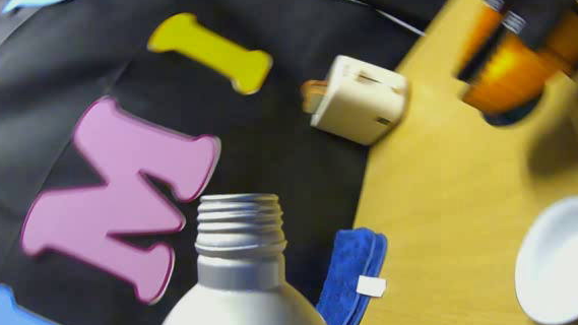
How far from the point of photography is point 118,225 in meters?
0.387

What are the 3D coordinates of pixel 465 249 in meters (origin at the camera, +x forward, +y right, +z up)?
(0.249, 0.160, -0.079)

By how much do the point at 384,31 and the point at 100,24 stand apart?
2.093 ft

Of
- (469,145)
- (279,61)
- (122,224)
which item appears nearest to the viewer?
(469,145)

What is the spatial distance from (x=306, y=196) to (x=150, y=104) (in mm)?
311

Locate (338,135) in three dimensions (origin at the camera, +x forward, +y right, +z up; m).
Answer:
(0.612, 0.095, 0.059)

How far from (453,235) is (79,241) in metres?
0.449

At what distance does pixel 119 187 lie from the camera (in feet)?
1.351

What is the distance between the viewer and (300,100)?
2.081 feet

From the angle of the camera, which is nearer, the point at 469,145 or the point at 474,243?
the point at 474,243

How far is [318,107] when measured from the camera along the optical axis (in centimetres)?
59.0

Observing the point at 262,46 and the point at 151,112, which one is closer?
the point at 151,112

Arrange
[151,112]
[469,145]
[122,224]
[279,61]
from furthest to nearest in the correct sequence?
[279,61], [151,112], [122,224], [469,145]

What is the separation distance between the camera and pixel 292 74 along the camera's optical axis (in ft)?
2.228

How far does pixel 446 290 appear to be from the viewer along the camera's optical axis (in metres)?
0.244

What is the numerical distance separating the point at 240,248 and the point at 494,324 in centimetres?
20.5

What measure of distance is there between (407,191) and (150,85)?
451 millimetres

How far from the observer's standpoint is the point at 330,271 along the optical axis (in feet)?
1.568

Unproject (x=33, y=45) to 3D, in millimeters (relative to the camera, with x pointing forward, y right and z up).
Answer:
(504, -530, 326)

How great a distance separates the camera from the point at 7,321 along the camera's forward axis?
0.267m

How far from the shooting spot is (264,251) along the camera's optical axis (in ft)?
0.286

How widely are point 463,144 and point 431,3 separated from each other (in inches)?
23.85

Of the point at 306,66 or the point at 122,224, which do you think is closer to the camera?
the point at 122,224
